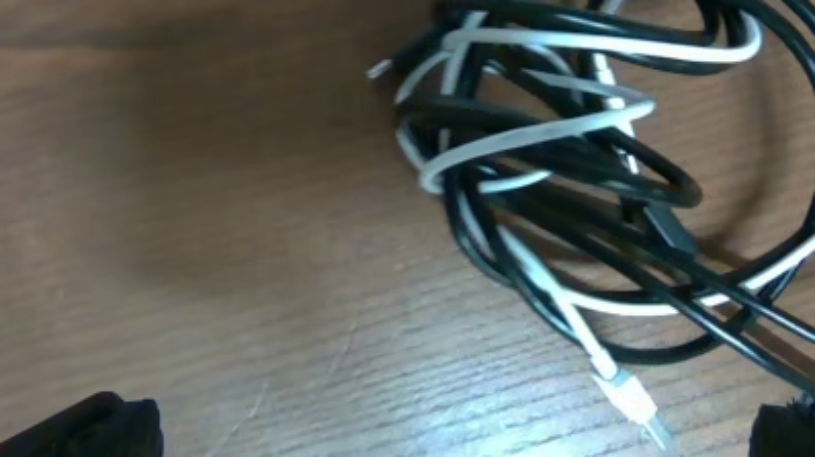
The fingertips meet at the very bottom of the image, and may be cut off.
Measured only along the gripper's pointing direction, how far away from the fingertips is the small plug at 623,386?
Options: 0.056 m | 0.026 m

0.056 m

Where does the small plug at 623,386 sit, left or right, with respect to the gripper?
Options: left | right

right

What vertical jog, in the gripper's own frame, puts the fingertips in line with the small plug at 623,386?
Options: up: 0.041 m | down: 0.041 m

down: 0.041 m

